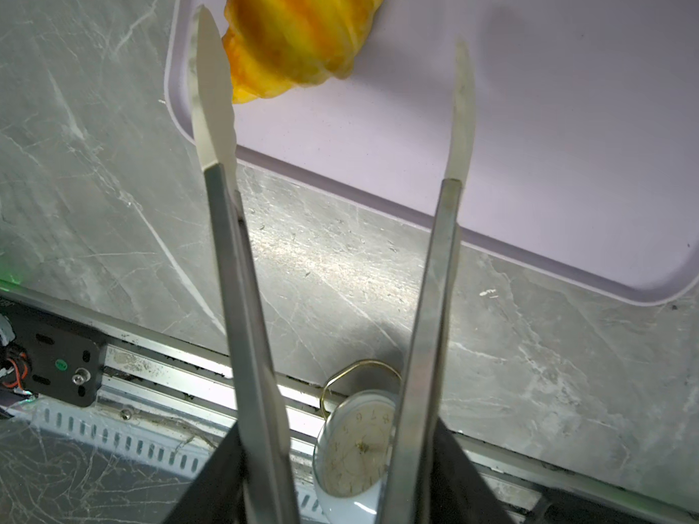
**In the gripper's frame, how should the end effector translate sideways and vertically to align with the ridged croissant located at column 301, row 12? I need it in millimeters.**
The gripper should go 15 mm left and 104 mm up.

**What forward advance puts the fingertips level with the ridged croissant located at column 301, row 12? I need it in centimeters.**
13.5 cm in the pointing direction.

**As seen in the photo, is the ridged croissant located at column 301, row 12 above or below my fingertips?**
The ridged croissant located at column 301, row 12 appears above the fingertips in the photo.

